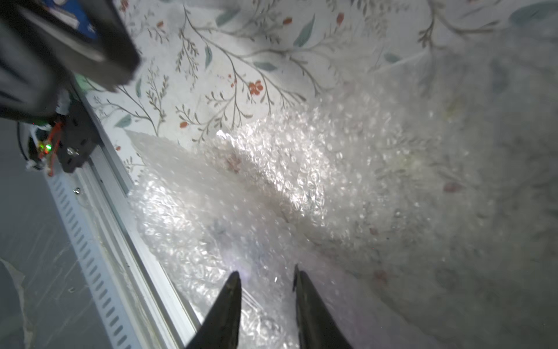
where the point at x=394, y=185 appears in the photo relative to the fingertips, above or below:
Above.
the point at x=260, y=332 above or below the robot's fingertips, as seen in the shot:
Below.
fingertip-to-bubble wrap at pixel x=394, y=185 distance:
11.5 centimeters.
